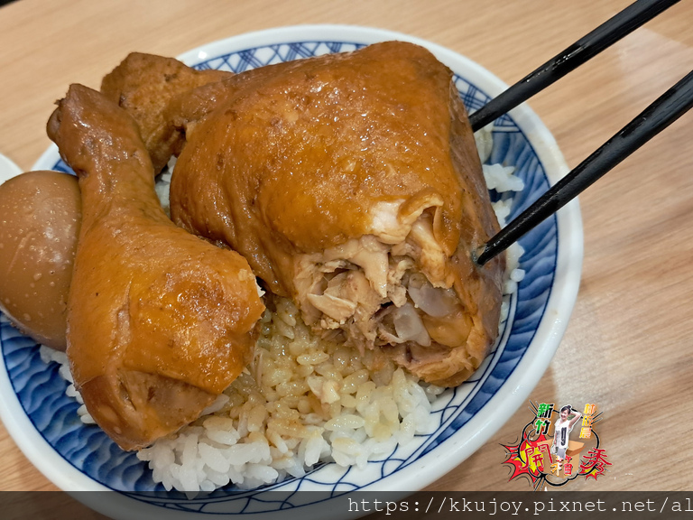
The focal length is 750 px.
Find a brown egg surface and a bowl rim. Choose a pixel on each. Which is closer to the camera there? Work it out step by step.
Brown egg surface: at (32, 251), depth ≈ 26.8 cm
Bowl rim: at (511, 385), depth ≈ 22.5 cm
Comparison: 22.5 < 26.8
Answer: bowl rim
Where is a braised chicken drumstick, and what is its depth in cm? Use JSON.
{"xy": [144, 288], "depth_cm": 22.4}
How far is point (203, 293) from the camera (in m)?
0.222
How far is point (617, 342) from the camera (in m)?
0.270
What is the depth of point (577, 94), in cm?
33.4
